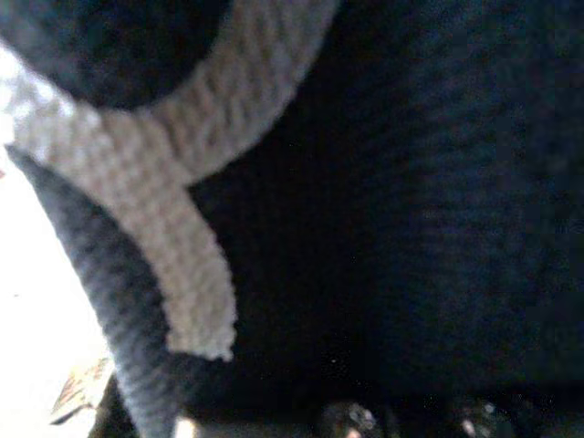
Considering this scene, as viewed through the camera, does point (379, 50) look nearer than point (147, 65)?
Yes

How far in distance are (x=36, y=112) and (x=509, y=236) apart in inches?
3.77

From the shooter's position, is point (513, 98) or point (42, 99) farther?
point (42, 99)

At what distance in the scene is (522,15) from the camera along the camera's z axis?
4.8cm

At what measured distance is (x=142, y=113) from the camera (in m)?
0.081

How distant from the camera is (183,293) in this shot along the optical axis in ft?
0.224

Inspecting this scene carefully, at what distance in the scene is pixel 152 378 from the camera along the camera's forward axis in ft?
0.231

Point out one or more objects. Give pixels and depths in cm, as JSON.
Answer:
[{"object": "white letter", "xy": [182, 182], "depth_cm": 6.3}]

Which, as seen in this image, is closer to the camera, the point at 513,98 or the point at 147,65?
the point at 513,98

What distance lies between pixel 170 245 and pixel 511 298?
62mm

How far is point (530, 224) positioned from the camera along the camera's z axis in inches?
2.32

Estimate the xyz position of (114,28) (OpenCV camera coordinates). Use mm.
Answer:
(-35, -37, 74)

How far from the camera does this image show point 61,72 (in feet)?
0.253

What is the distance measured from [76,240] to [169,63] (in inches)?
1.52

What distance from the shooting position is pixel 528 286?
0.066 m

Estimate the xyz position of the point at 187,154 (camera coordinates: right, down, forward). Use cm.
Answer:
(-1.7, -1.0, 6.1)

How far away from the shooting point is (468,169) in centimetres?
5.7
